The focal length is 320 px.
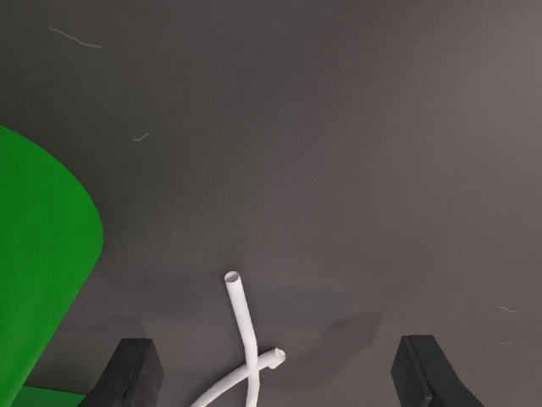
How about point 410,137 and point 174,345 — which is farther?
point 174,345

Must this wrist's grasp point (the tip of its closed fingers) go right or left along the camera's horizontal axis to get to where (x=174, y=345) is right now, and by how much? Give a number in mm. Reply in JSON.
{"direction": "left", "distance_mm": 48}

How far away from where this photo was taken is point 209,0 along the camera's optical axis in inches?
2.88

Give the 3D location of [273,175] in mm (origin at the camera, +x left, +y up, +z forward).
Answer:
(-1, 8, 100)

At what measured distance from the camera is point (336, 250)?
118 mm

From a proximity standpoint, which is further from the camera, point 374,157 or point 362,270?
point 362,270

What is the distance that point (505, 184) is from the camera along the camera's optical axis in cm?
10.2

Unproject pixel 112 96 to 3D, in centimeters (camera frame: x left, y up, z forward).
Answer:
(4.2, 2.8, 8.6)

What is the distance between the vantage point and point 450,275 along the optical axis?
0.126m

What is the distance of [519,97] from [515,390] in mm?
177

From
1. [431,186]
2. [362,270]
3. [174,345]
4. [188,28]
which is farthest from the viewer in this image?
[174,345]

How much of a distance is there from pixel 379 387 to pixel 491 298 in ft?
0.267

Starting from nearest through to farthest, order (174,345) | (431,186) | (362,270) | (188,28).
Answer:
(188,28) → (431,186) → (362,270) → (174,345)

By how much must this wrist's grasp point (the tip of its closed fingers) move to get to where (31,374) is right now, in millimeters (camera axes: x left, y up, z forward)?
(126, -30, 42)

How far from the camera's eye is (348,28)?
0.077 m

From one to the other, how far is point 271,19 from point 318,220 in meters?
0.061

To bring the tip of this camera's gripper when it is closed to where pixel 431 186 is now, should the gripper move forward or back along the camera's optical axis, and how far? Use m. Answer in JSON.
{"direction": "back", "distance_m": 0.023}

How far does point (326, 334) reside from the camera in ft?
0.487

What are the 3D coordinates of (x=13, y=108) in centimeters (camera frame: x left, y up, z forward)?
(6.9, 2.6, 8.7)

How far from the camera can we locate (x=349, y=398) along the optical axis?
0.185 metres

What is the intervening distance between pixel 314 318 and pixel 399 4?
117 mm

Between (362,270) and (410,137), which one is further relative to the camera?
(362,270)

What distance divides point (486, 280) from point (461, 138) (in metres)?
0.067

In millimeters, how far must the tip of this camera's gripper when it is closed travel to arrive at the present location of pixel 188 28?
113

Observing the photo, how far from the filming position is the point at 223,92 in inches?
3.35

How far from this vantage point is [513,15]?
0.247ft

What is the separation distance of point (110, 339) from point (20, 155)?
0.098 m
